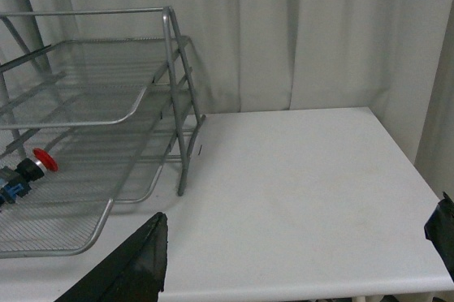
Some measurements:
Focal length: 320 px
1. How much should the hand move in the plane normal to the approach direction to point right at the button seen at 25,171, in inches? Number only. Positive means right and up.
-11.6, -6.2
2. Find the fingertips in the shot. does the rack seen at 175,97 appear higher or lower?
higher
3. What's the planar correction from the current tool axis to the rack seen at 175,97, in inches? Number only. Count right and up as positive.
-5.5, -4.9
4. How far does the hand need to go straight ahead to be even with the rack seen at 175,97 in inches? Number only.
15.5
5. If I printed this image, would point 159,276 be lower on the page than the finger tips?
yes
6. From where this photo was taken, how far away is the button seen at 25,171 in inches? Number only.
15.4
